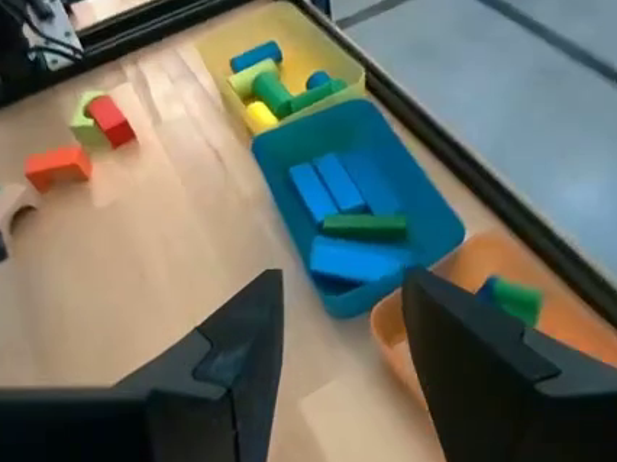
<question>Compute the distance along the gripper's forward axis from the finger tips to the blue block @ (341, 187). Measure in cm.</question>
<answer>34.2</answer>
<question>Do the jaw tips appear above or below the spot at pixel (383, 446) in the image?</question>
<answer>above</answer>
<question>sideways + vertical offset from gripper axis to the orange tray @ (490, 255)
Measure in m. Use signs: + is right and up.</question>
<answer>[0.136, -0.101]</answer>
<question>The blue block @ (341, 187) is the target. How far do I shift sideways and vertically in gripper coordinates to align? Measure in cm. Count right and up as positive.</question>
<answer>[2.9, -8.1]</answer>
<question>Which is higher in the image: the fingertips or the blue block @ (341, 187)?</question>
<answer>the blue block @ (341, 187)</answer>
